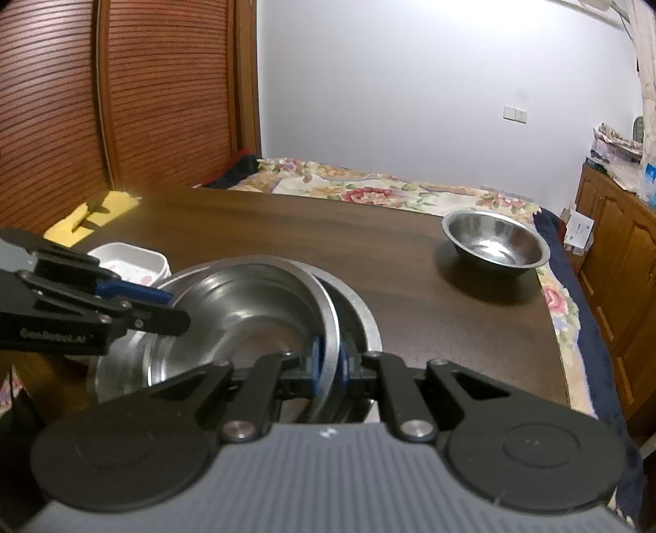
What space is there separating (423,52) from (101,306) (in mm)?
2182

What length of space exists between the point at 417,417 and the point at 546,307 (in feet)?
0.916

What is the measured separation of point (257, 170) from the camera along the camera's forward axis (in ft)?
4.520

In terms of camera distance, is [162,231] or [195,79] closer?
[162,231]

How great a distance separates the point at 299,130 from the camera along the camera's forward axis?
2199 millimetres

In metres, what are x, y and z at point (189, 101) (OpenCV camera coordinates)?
(-0.580, -0.700, 1.019)

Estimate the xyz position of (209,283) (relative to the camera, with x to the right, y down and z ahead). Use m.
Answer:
(-0.076, 0.009, 0.183)

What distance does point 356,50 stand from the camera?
1702 millimetres

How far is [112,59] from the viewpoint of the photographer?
0.615 meters

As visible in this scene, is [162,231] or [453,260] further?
[162,231]

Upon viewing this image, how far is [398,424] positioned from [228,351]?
0.484ft

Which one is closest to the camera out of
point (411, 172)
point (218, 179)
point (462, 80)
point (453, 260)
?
point (453, 260)

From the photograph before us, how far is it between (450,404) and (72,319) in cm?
15.7

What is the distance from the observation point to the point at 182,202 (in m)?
0.498

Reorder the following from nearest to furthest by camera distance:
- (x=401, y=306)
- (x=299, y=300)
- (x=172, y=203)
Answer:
(x=299, y=300) → (x=401, y=306) → (x=172, y=203)

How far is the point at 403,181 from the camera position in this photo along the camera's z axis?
138.0 centimetres

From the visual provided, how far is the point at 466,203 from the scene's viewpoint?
1.187 metres

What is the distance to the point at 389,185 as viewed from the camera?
1.350 metres

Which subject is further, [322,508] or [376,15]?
[376,15]

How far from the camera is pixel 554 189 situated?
166.1 cm

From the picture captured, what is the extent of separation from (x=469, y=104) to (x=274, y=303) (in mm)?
2077

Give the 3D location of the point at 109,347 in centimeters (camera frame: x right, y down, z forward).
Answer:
(-11.6, 4.1, 12.5)

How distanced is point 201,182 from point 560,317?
1427mm
